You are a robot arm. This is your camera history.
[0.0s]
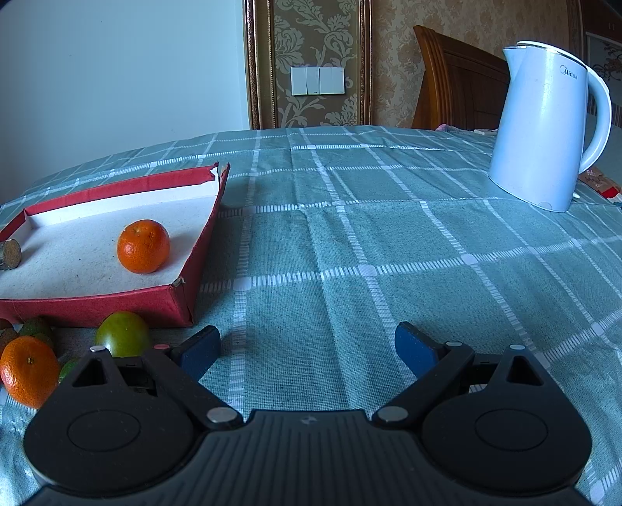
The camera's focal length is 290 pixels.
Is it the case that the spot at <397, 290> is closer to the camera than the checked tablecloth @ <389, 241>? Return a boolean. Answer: true
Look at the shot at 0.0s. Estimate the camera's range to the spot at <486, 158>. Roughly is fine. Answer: 0.46 m
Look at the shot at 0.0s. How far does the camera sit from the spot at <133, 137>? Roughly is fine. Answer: 0.71 m
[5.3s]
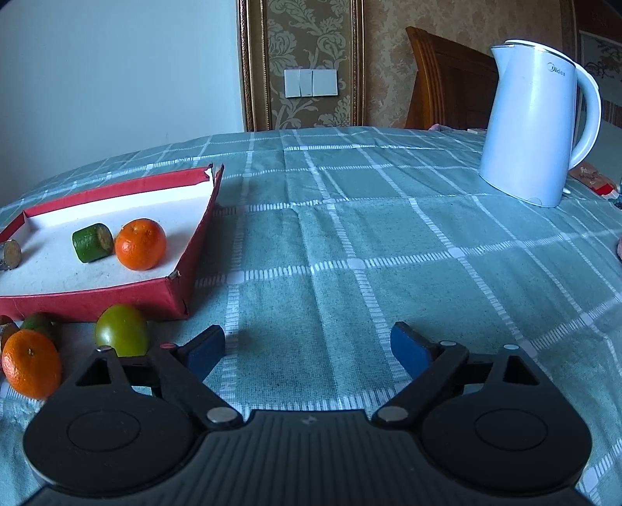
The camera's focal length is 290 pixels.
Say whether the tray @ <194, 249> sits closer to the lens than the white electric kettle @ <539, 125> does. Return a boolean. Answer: true
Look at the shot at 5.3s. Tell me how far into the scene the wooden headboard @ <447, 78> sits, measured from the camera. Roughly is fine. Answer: 0.88 m
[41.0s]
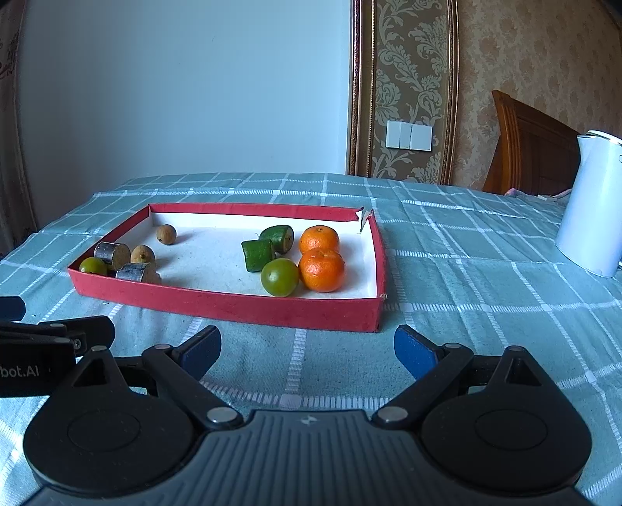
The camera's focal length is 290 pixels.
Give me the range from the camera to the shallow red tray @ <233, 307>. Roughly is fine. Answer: 0.22 m
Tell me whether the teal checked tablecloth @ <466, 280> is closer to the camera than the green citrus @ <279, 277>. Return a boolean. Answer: false
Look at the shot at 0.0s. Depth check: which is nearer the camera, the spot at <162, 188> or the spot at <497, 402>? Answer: the spot at <497, 402>
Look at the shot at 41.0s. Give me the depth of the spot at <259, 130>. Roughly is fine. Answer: 0.85 m
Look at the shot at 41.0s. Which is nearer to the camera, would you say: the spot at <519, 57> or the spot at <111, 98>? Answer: the spot at <111, 98>
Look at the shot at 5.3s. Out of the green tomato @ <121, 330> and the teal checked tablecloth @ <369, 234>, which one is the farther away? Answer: the teal checked tablecloth
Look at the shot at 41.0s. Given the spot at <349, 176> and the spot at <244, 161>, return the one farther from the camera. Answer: the spot at <244, 161>
